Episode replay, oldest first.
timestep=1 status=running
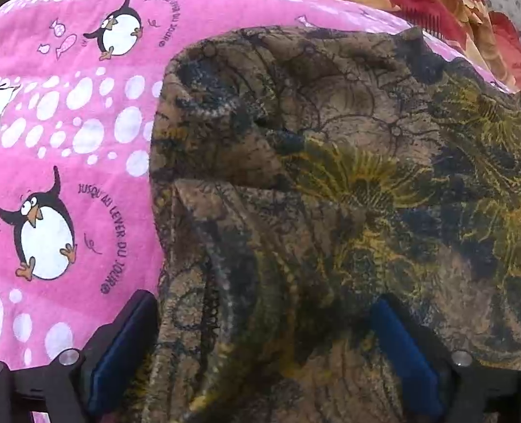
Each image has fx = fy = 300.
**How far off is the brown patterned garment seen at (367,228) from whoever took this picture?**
Roughly 119 millimetres

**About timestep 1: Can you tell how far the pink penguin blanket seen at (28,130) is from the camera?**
Roughly 135 millimetres

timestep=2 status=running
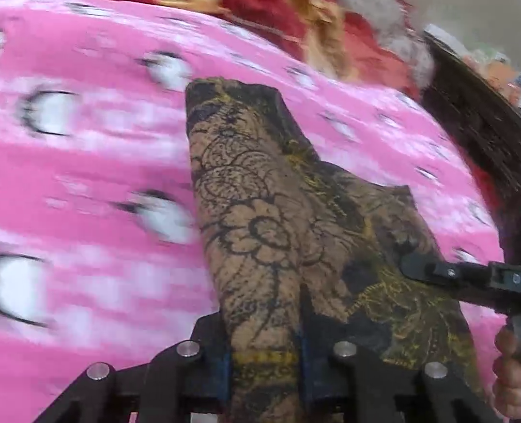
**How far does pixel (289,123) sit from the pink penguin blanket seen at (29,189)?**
Roughly 183 millimetres

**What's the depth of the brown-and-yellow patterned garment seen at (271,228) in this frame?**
Roughly 112 millimetres

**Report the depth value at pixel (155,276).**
Roughly 165 millimetres

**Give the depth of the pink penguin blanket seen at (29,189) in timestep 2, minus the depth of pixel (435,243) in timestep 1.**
40 millimetres

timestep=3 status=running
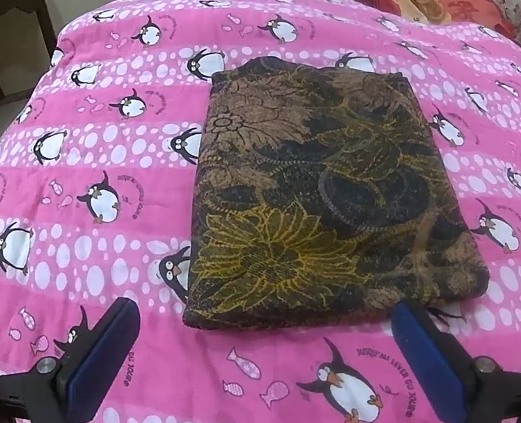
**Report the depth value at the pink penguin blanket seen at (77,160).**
Roughly 279 millimetres

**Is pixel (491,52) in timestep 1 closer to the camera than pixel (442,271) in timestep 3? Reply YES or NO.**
NO

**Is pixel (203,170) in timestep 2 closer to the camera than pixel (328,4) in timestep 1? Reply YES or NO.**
YES

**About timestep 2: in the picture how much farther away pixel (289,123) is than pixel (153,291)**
Roughly 28 millimetres

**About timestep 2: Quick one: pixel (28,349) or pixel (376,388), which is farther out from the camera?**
Pixel (28,349)

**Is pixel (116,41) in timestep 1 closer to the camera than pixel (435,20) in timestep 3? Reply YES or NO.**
YES

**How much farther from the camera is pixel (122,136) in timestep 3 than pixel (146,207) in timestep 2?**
110 millimetres

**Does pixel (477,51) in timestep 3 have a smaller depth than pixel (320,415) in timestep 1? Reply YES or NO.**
NO

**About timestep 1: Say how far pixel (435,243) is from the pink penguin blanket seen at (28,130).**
Roughly 229 millimetres

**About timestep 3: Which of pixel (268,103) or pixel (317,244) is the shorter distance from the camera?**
Pixel (317,244)

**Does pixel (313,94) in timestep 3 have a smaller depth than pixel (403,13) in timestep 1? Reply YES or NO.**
YES

